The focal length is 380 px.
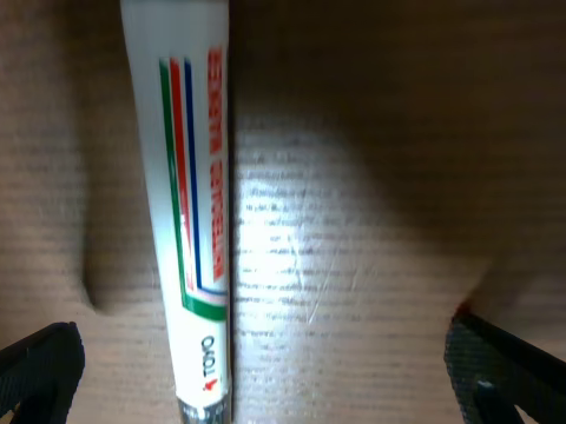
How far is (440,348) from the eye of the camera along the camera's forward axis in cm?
10.1

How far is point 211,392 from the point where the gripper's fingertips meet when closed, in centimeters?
1.7

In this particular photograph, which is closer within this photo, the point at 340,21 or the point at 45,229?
the point at 340,21

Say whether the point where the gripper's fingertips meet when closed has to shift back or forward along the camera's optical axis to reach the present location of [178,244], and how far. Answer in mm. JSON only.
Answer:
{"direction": "back", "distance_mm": 22}

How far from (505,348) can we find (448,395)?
3.4cm

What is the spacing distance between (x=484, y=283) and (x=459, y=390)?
0.031 m

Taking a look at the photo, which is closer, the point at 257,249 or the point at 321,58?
the point at 321,58

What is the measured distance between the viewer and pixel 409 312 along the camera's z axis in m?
0.095

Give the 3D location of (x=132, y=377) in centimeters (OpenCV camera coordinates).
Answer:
(-4.7, 5.2, 11.6)

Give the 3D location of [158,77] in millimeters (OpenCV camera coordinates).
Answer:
(-19, -21, 58)

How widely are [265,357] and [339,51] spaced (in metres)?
0.081

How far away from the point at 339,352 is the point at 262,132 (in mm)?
64

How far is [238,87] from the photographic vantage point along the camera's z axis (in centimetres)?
7.0

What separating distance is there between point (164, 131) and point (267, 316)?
5.7cm

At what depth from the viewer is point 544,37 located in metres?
0.063

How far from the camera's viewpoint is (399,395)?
111 millimetres

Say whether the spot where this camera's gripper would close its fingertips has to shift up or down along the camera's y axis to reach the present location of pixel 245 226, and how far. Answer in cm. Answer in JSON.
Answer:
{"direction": "up", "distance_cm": 3.1}

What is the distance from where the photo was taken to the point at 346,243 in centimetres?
8.6

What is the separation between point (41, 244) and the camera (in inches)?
3.63

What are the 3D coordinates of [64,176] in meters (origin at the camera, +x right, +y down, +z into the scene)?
(-0.048, -0.008, 0.082)

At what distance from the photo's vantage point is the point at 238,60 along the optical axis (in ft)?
0.222

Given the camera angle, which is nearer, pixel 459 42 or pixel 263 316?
pixel 459 42

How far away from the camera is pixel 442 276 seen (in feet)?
0.292

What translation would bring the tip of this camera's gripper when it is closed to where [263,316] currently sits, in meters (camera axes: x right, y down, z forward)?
(0.000, -0.007, 0.004)

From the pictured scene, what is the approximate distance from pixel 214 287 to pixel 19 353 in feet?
0.128
